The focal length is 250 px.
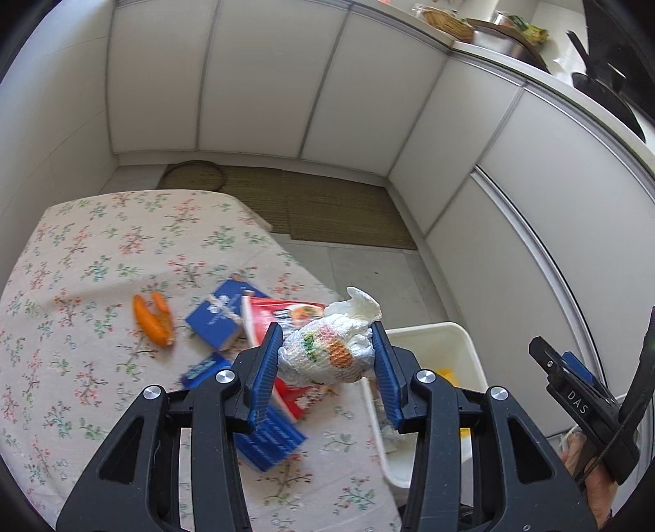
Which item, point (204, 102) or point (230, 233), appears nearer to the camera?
point (230, 233)

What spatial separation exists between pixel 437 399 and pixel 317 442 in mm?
223

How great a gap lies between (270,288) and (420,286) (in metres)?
0.607

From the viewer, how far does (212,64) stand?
535mm

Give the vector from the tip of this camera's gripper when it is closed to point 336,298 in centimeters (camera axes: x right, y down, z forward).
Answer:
(1.3, 1.0, 23.0)

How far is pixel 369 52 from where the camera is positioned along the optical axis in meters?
0.597

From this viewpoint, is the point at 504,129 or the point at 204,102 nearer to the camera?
the point at 504,129

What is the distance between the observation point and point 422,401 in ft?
0.216

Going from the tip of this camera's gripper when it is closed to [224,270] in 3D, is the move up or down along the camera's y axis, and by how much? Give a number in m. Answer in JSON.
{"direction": "up", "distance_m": 0.031}

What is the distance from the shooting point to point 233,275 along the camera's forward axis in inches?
11.92

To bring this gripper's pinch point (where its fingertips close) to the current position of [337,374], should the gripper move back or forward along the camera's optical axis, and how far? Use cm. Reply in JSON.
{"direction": "back", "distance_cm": 2.9}

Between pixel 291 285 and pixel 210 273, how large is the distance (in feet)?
0.366

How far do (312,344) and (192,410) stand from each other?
0.057 metres

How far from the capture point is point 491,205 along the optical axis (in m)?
0.551

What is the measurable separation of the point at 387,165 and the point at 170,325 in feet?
3.303

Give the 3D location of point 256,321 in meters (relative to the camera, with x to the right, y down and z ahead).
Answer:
(-0.070, 0.053, 0.238)

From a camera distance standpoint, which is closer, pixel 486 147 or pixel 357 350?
pixel 357 350

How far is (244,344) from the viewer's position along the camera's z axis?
27.1cm

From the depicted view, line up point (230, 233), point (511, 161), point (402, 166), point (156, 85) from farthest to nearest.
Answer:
point (402, 166)
point (156, 85)
point (511, 161)
point (230, 233)

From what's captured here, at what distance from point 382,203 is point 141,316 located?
983 mm

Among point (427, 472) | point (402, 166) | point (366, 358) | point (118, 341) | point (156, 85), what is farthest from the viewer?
point (402, 166)

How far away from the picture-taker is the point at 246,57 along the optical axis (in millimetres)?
551

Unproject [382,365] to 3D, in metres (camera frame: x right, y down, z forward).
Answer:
(0.020, 0.037, 0.088)

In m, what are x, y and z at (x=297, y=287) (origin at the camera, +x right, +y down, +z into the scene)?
(-0.042, 0.028, 0.341)

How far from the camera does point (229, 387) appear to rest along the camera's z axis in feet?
0.222

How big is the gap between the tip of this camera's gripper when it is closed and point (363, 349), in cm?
3.2

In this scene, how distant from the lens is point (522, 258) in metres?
0.463
